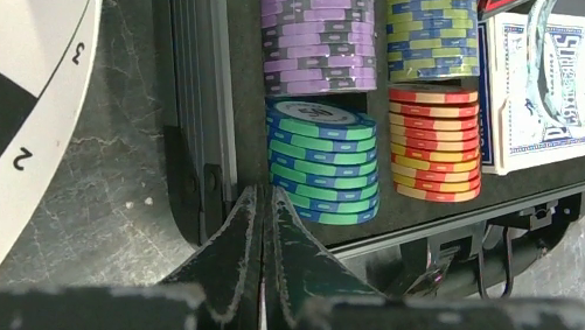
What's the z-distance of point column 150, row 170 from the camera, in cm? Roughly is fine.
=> 18 cm.
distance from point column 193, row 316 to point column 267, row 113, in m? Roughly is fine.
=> 0.12 m.
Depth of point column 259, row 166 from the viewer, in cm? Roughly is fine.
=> 15 cm.
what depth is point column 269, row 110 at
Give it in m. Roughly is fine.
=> 0.15 m.
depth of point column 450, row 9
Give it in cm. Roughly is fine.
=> 17 cm.
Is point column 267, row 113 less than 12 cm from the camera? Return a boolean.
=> False
